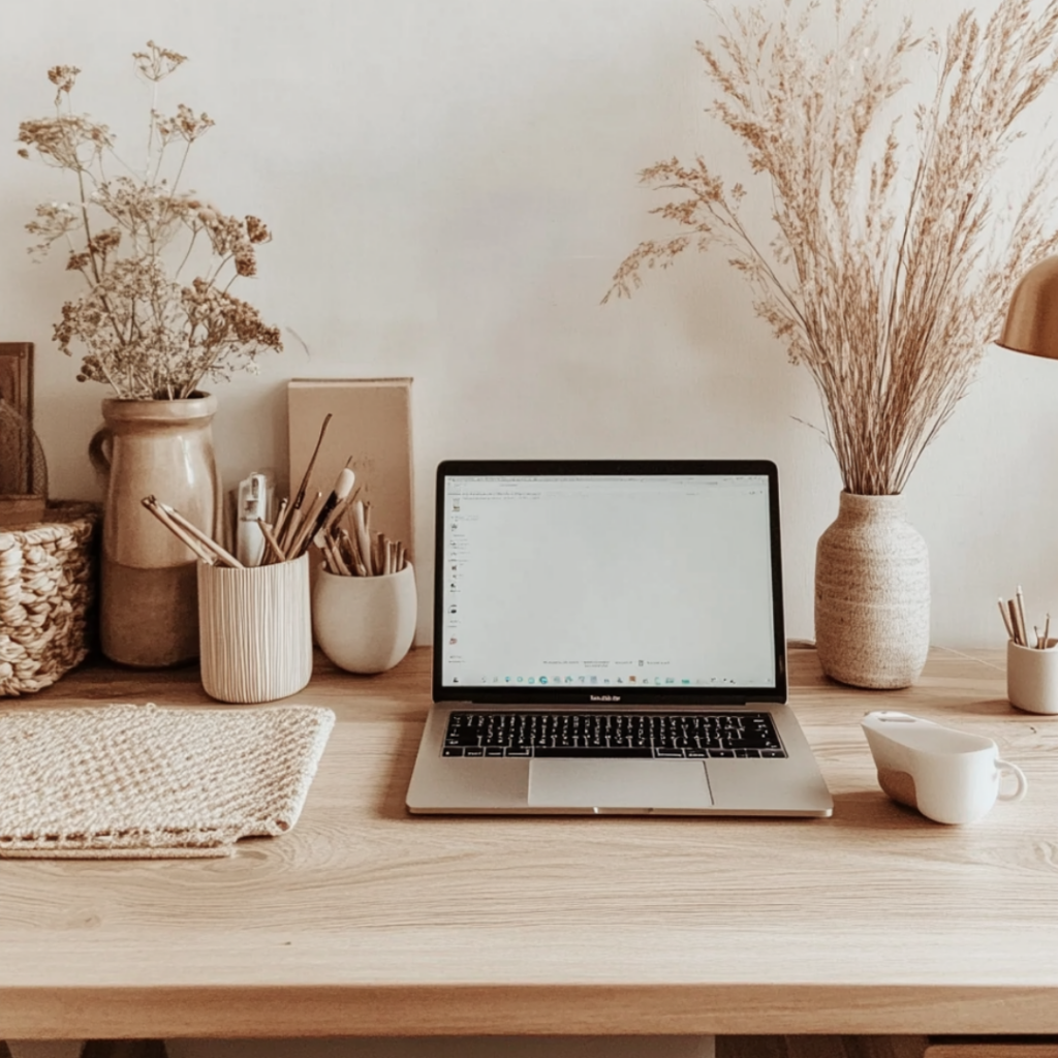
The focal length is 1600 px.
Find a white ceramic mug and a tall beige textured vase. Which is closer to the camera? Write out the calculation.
White ceramic mug: pixel (937, 766), depth ~ 111.7 cm
Tall beige textured vase: pixel (139, 537), depth ~ 136.9 cm
Compare the depths: 111.7 < 136.9
Answer: white ceramic mug
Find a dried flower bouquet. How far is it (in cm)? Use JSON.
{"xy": [145, 251], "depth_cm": 143.5}
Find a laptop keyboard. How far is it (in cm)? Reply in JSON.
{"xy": [613, 737], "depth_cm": 124.9}
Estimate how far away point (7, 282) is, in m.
1.458
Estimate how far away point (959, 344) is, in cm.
132.4
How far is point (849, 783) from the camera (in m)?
1.190
